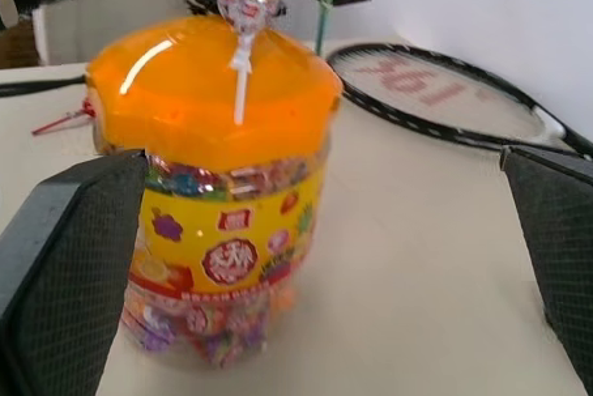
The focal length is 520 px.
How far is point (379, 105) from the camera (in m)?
0.672
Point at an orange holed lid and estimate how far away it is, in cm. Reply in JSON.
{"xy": [162, 85], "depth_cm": 25.3}
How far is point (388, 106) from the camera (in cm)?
66.8
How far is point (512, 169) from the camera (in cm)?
9.9
